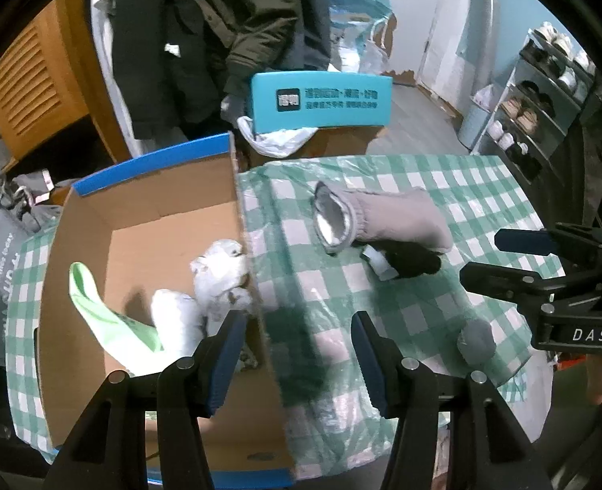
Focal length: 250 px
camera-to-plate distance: not in this picture
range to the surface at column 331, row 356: 23 cm
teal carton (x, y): column 318, row 98
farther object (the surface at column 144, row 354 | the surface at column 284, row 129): the surface at column 284, row 129
